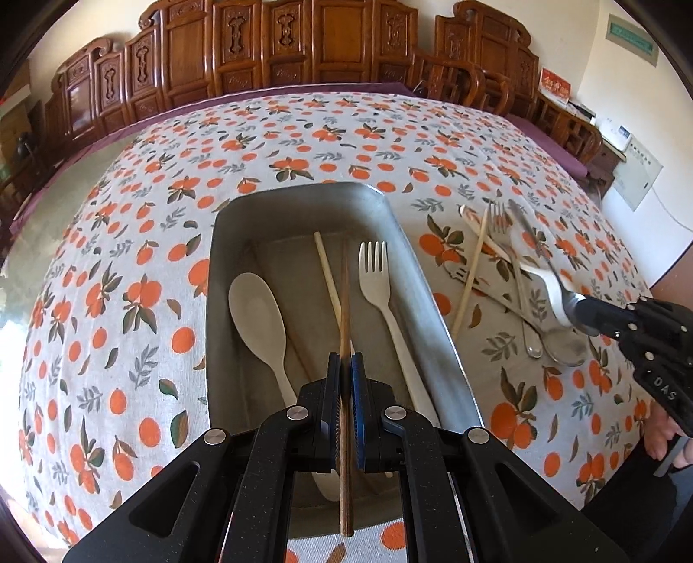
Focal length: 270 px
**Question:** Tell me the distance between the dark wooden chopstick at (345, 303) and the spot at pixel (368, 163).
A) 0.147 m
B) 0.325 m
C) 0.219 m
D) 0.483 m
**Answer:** C

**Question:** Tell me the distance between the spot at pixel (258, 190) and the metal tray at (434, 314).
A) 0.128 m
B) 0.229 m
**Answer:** B

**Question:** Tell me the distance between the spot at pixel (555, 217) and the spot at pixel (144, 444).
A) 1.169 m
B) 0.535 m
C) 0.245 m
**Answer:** B

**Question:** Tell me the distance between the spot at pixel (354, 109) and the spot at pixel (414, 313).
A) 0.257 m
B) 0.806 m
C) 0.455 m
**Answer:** C

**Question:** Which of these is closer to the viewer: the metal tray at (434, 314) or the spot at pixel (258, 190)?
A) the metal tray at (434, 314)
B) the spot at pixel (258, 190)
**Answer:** A

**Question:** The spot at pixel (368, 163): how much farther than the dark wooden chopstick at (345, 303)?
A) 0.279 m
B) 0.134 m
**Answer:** B

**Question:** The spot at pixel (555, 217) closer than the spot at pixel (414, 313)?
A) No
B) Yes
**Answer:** A

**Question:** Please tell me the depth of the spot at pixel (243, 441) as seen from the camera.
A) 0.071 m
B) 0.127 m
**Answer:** A

